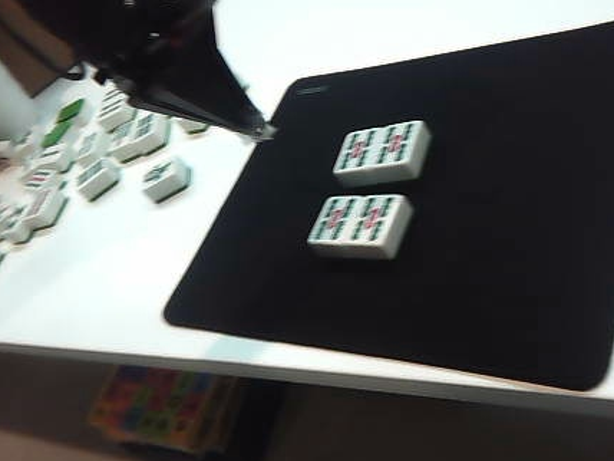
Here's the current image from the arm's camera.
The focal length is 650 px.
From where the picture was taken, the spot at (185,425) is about 138.0 centimetres away.
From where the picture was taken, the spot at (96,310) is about 62.0 centimetres away.
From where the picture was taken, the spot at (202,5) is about 38.0 centimetres away.
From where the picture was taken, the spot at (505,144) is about 45.7 centimetres away.
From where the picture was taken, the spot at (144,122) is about 76.5 centimetres away.
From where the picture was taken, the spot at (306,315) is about 46.4 centimetres away.
